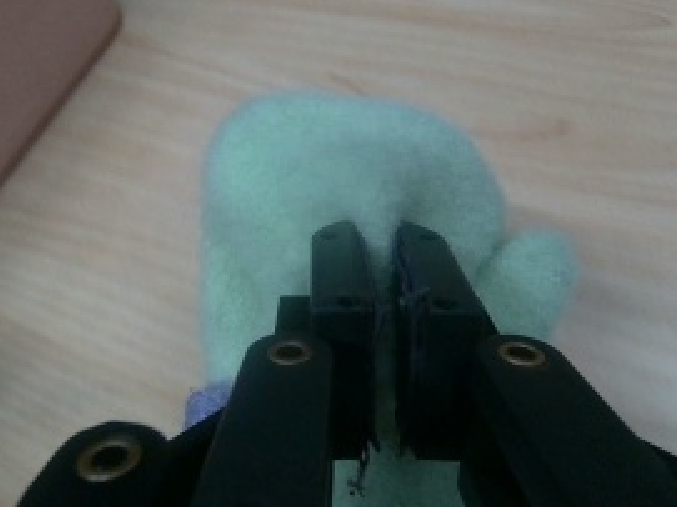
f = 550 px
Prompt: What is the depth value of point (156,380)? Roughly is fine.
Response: 18 cm

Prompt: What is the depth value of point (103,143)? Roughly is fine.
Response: 24 cm

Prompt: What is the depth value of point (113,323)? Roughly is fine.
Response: 20 cm

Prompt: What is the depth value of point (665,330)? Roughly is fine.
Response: 17 cm

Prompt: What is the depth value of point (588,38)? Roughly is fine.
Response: 22 cm

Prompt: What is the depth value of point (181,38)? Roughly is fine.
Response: 26 cm

